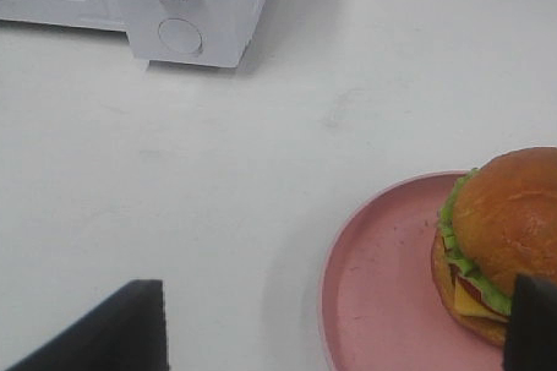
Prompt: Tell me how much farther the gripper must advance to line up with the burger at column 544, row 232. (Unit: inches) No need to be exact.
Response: 7 inches

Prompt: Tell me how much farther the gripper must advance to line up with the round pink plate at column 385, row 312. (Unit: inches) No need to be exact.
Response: 9 inches

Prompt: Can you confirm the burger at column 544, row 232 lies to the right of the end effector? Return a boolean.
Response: True

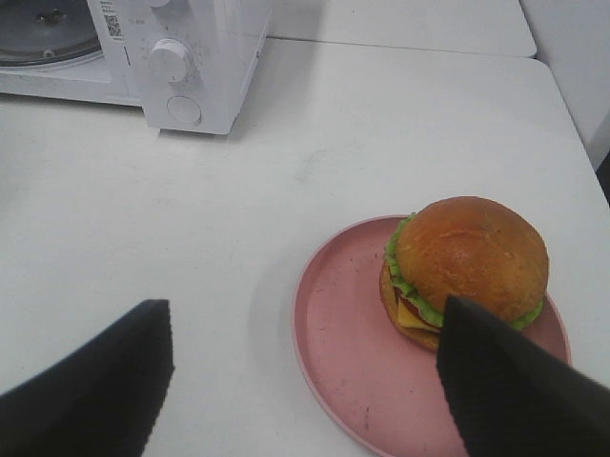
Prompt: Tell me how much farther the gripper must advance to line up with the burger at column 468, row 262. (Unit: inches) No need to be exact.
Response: 7 inches

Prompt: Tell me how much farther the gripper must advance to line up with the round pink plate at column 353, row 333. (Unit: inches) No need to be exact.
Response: 9 inches

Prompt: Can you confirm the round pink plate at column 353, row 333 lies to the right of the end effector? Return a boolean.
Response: True

